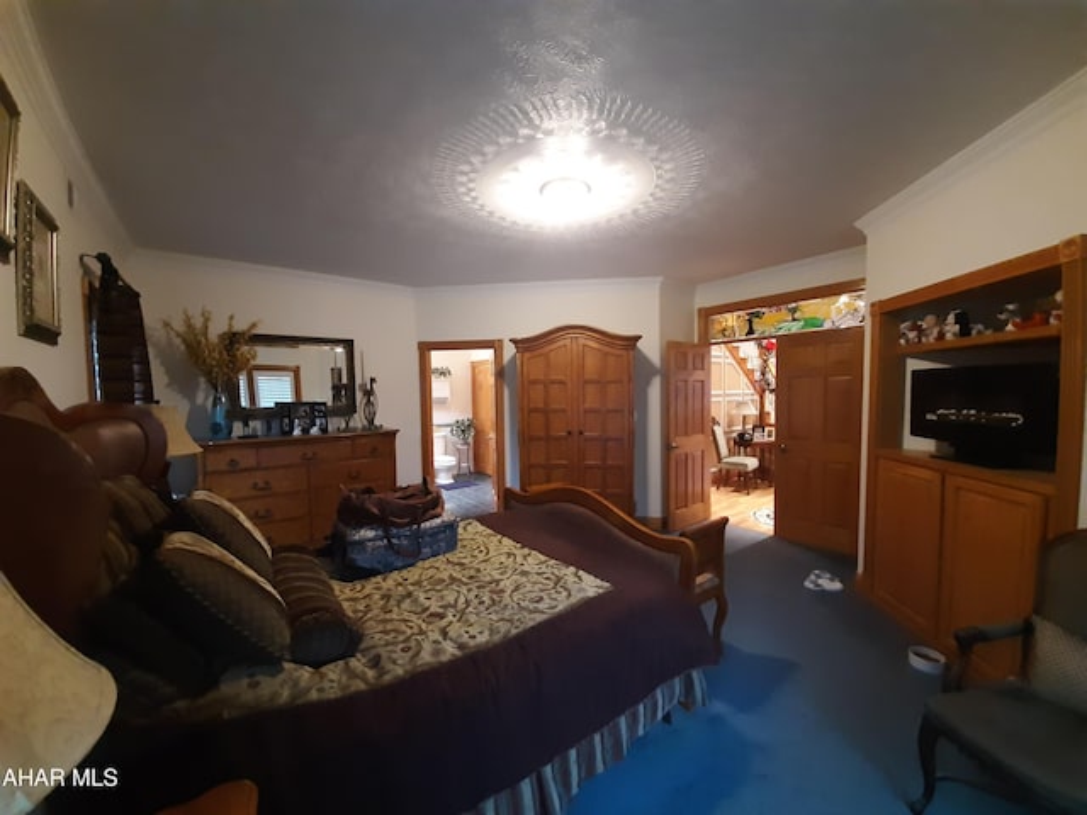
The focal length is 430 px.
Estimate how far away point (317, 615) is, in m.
1.291
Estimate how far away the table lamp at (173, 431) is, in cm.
216.4
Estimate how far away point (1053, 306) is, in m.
1.771
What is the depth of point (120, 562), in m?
1.143
